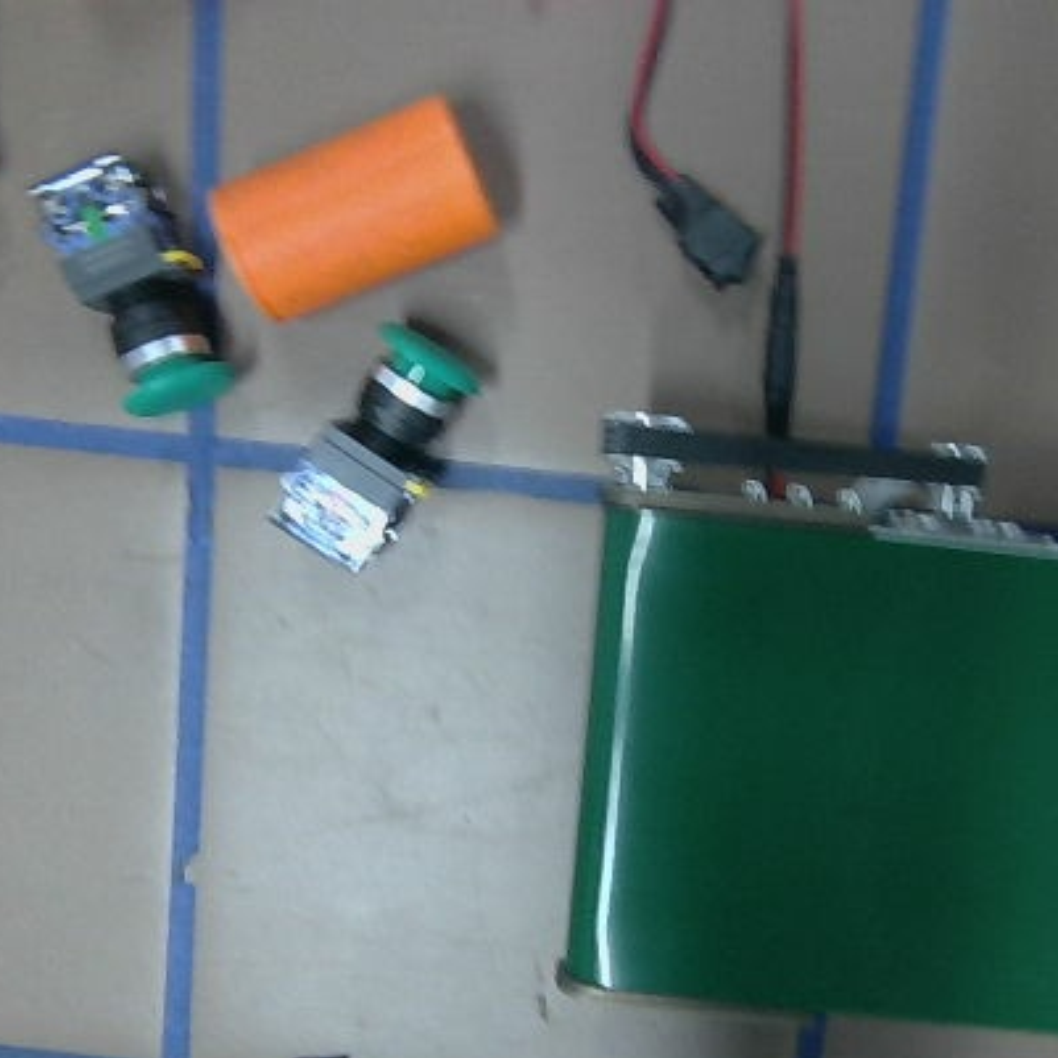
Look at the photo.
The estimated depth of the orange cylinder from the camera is 37.6 centimeters.
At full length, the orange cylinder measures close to 8.2 centimeters.
